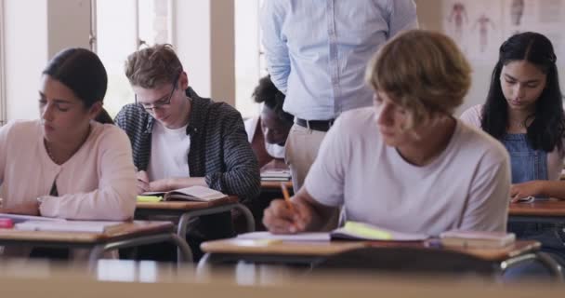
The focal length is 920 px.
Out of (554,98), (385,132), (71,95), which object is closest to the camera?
(385,132)

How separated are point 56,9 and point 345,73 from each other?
1.63 meters

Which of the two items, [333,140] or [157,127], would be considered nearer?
[333,140]

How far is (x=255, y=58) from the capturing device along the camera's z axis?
820cm

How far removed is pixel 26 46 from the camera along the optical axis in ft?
15.2

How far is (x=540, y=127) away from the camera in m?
3.68

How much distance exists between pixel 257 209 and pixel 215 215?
0.86m

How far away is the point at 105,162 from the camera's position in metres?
2.96

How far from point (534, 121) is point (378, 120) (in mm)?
1734

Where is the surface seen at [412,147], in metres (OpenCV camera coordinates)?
(0.33, 0.00, 2.32)

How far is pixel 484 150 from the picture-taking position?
89.1 inches

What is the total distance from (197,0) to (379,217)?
15.6 ft

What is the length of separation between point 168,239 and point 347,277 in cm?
248

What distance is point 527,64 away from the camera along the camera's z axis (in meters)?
3.73

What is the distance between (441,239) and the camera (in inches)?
85.0

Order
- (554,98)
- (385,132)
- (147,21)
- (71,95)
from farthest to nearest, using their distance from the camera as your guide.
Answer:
(147,21) > (554,98) > (71,95) > (385,132)

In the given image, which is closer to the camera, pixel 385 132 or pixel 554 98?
pixel 385 132

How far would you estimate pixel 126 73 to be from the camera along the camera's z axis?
12.7 ft

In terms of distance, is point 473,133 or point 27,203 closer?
point 473,133

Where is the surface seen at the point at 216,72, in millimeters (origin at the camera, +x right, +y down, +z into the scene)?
(-494, -578, 6926)

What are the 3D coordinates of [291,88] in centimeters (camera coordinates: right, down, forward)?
(4, -27, 420)

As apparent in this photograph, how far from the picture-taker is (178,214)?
3.52 meters

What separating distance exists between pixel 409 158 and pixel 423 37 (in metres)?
0.33
